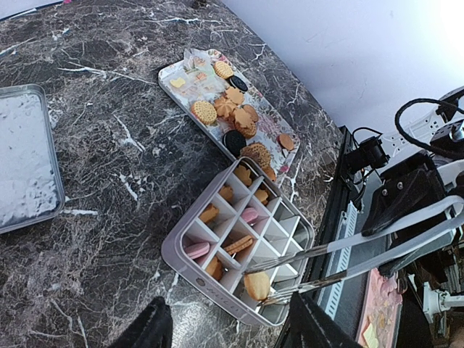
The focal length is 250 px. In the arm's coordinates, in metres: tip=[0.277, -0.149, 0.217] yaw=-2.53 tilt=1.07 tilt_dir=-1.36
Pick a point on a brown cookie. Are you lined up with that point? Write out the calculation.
Brown cookie: at (210, 213)
Where the gripper would land if lowered vertically: (124, 300)
Error right in the picture ≈ 0.088 m
Error up in the picture ≈ 0.115 m
Picture right, in the arm's axes = (cos(yaw), sin(yaw)) = (cos(-2.53), sin(-2.53)) = (-0.819, -0.574)
Picture up, in the arm's axes = (-sin(yaw), cos(yaw)) = (0.574, -0.819)
Move = error right × picture right + error up × picture up = 0.088 × (-0.819, -0.574) + 0.115 × (0.574, -0.819) = (-0.006, -0.145) m
New position = tip + move = (0.277, -0.149) + (-0.006, -0.145) = (0.271, -0.294) m
Distance to move = √((-0.006)² + (-0.145)²) = 0.145 m
Lined up (within 0.02 m)? 0.145 ≥ 0.02, so no
